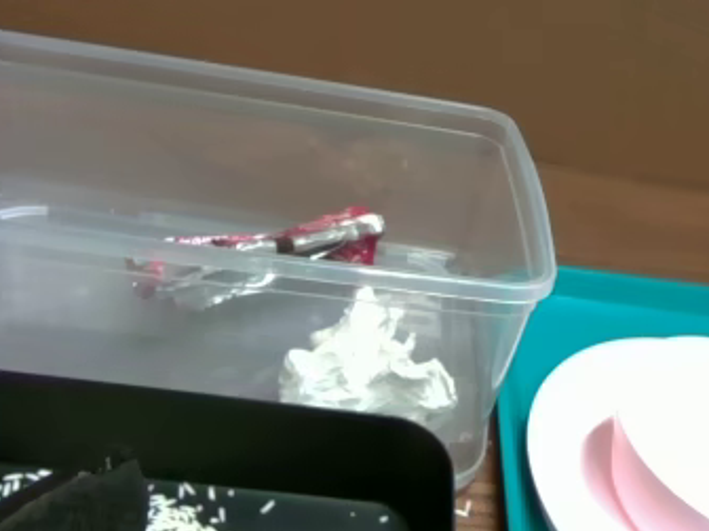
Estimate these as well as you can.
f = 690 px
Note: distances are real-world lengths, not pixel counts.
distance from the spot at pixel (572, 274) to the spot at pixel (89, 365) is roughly 27.6 centimetres
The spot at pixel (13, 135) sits 42.8 centimetres from the camera.
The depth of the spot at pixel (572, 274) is 42.1 centimetres.
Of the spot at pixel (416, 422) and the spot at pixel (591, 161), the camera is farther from the spot at pixel (591, 161).
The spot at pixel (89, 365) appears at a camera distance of 28.5 centimetres.
